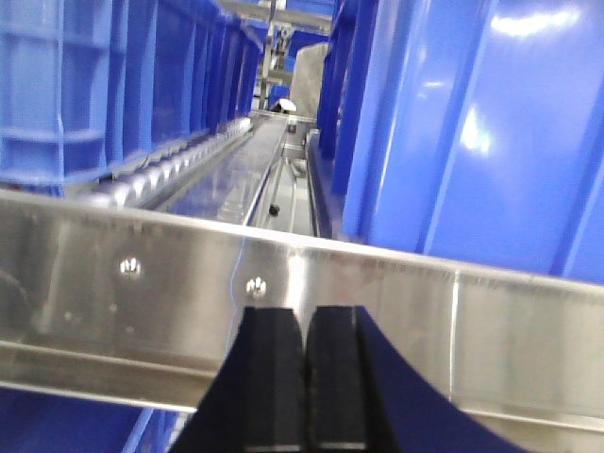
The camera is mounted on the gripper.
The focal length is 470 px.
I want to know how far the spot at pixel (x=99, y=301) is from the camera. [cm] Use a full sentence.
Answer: From the viewpoint of this photo, the spot at pixel (x=99, y=301) is 22.6 centimeters away.
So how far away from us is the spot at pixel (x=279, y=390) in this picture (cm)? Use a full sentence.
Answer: Along the camera's viewing axis, the spot at pixel (x=279, y=390) is 8.2 centimeters out.
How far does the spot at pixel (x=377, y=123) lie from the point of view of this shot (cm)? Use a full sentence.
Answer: The spot at pixel (x=377, y=123) is at a depth of 24.6 centimeters.
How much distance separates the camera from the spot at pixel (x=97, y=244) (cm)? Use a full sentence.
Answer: The range from the camera to the spot at pixel (x=97, y=244) is 22.4 centimeters.
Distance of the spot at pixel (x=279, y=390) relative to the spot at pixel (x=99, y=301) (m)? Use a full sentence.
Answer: Going straight from the spot at pixel (x=99, y=301) to the spot at pixel (x=279, y=390) covers 0.173 meters.
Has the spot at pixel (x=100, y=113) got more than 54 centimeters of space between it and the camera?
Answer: Nope.
